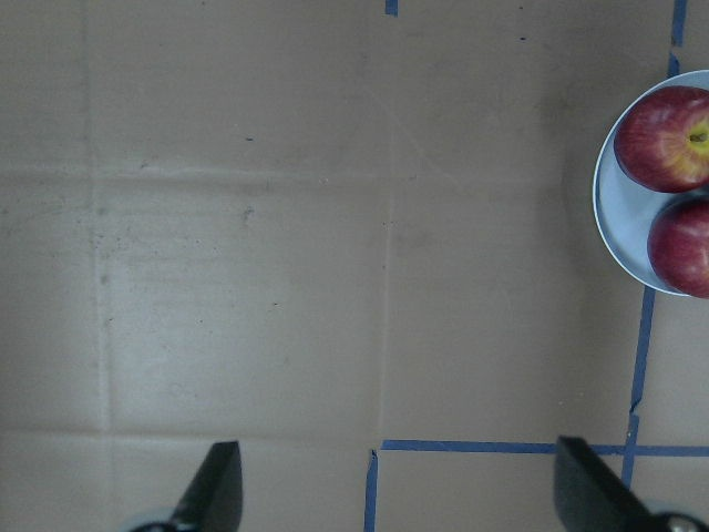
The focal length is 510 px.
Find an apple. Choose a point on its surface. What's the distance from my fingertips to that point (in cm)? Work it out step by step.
Where the fingertips would meet: at (394, 453), depth ≈ 16.0 cm
Apple: at (660, 144), depth ≈ 35.9 cm
Forward = object depth − fingertip depth = 35.9 − 16.0 = 19.9 cm
Right of the fingertips ≈ 20.1 cm
Down from the fingertips ≈ -14.4 cm
Distance = √(forward² + right² + down²) = √(19.9² + 20.1² + (-14.4)²) = 31.7 cm
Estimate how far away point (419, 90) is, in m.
0.42
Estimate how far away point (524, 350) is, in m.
0.45
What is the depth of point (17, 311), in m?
0.45
